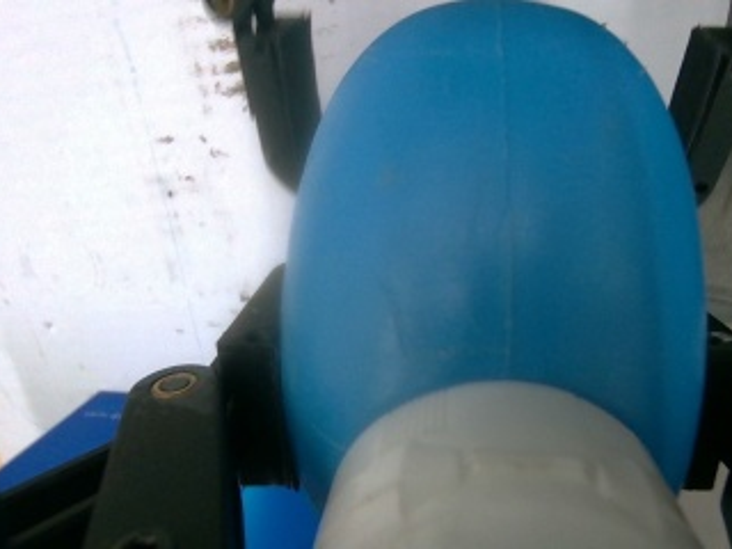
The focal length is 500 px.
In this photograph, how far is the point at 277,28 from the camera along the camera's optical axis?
9.7 cm

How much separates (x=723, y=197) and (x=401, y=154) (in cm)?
38.9

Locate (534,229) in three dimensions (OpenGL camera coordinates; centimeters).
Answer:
(2.3, 0.6, -6.5)

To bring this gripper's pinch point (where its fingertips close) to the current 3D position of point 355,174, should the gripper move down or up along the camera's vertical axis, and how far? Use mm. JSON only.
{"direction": "up", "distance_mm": 22}

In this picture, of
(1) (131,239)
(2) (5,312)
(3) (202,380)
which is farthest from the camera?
(2) (5,312)

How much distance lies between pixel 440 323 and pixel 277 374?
0.030 meters

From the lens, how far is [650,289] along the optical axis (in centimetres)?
6.5

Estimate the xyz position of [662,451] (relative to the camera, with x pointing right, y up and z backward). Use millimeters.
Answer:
(42, -25, -67)

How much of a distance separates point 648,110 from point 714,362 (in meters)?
0.041

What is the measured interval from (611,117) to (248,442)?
0.247 feet

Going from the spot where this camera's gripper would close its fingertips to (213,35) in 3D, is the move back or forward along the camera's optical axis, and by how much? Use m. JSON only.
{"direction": "forward", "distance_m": 0.152}

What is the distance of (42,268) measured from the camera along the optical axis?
0.349 meters

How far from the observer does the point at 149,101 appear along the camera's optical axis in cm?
28.7

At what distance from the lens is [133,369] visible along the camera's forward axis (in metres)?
0.366

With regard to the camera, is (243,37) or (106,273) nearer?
(243,37)

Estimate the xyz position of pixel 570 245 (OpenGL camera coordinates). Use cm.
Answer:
(2.8, 0.4, -6.5)

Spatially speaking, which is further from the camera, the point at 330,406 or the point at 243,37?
the point at 243,37

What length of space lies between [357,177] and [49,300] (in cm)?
36.0

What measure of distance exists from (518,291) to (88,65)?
0.304 m

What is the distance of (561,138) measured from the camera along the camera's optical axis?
6.6 cm

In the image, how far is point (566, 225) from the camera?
0.214 ft

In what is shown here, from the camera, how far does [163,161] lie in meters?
0.299

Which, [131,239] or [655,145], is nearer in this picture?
[655,145]

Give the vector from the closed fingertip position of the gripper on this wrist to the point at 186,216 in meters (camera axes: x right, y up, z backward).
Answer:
(-0.127, 0.043, -0.197)

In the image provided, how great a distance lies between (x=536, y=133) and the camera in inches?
2.61

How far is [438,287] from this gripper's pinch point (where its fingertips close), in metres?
0.046

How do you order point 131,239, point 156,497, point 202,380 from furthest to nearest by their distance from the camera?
point 131,239, point 202,380, point 156,497
